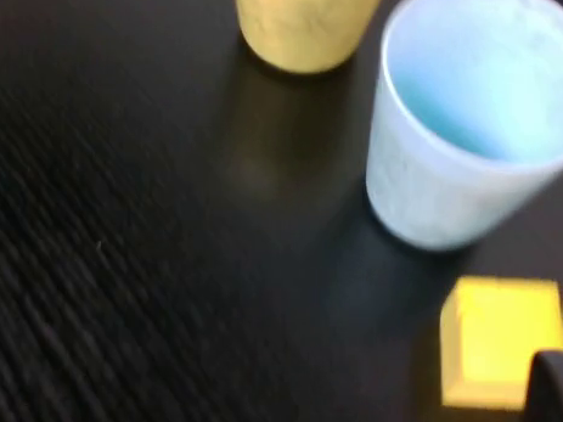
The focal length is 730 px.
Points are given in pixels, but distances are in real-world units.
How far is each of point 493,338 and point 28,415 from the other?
174mm

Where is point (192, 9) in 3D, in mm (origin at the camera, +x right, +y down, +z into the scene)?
(-46, -104, 377)

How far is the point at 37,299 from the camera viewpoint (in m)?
0.295

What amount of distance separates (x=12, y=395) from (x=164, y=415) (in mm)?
57

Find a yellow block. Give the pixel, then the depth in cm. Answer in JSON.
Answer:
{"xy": [500, 341], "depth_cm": 27.3}

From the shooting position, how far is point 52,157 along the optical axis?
328 mm

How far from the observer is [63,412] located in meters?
0.275

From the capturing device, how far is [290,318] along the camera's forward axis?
11.81 inches

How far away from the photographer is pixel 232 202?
1.060ft

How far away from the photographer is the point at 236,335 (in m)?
0.293

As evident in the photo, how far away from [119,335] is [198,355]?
3.2cm

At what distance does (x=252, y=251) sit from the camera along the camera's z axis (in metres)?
0.313

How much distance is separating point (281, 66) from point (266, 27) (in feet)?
0.082

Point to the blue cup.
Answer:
(484, 112)

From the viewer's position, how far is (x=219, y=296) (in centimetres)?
30.0

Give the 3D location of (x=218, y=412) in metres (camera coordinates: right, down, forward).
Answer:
(-0.024, 0.076, 0.278)
